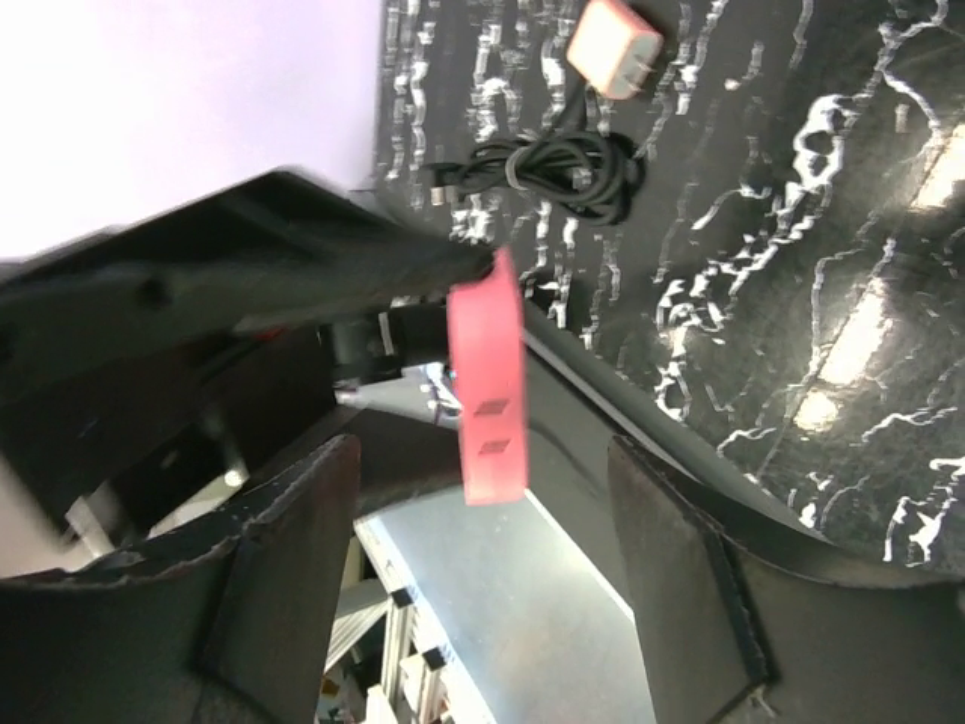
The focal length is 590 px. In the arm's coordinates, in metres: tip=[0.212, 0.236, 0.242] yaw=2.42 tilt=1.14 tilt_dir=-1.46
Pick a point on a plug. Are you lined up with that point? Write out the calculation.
Plug: at (614, 46)
Where the gripper would land if lowered straight down: (491, 443)
Error right in the image ≈ -0.160 m (as if seen from straight overhead; perspective puts the point's pixel right of the landing spot)
Error up in the image ≈ 0.165 m
Image right, in the arm's axes = (cos(yaw), sin(yaw)) = (cos(2.42), sin(2.42)) = (-0.751, 0.661)
Image up, in the arm's axes = (-sin(yaw), cos(yaw)) = (-0.661, -0.751)
Move = error right * image right + error up * image up = -0.160 * (-0.751, 0.661) + 0.165 * (-0.661, -0.751) = (0.011, -0.230) m
Target = tip + move = (0.212, 0.236) + (0.011, -0.230) = (0.223, 0.006) m
Length of the move = sqrt(0.011^2 + (-0.230)^2) = 0.230 m
Lined up (within 0.02 m)? 0.230 >= 0.02, so no
